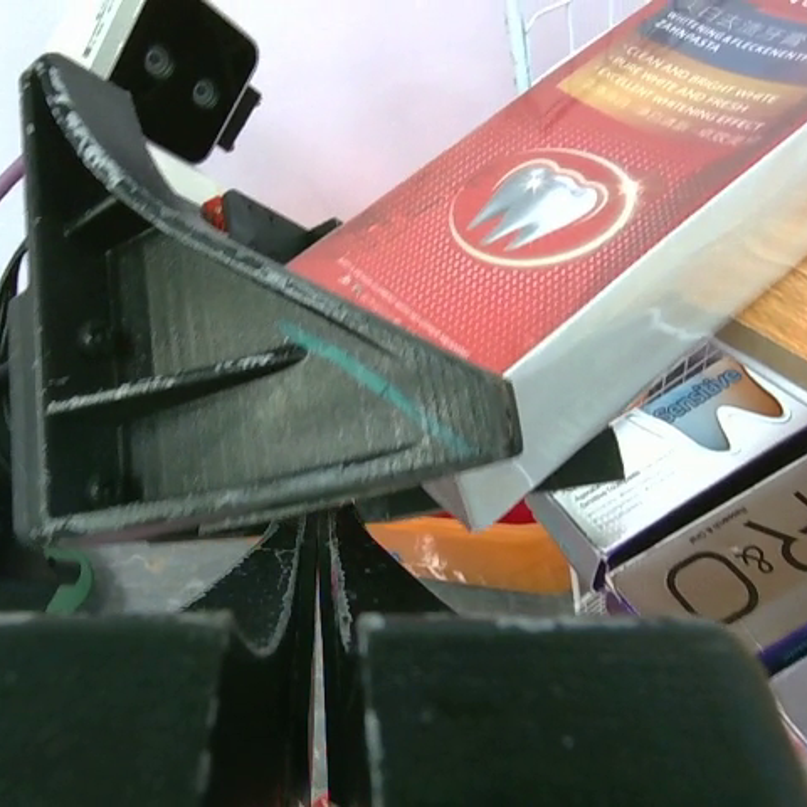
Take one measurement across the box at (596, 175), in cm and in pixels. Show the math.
Physical span ~ 6.5 cm
Edges: (533, 89), (711, 332)
Apparent span = sqrt((711 - 533)**2 + (332 - 89)**2) = 301 px
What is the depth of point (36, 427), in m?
0.116
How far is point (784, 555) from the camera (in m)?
0.223
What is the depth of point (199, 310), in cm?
12.0
